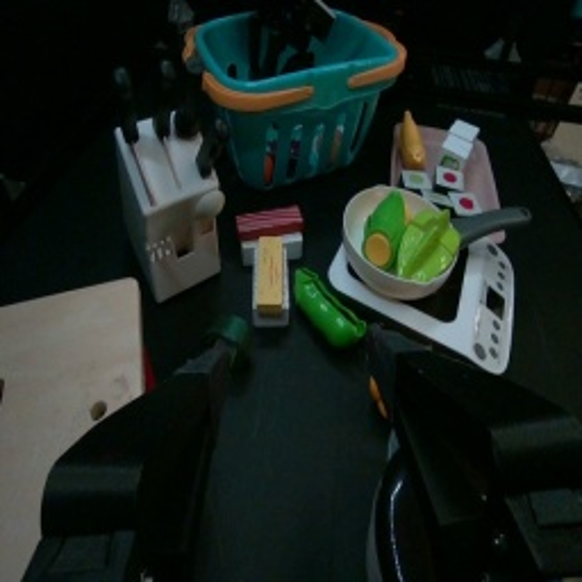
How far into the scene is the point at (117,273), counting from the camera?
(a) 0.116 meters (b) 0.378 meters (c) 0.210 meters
b
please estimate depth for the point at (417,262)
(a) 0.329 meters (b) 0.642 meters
a
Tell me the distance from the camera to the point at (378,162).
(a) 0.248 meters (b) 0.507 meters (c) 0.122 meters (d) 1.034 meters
b
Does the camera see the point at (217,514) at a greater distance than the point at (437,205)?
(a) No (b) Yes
a
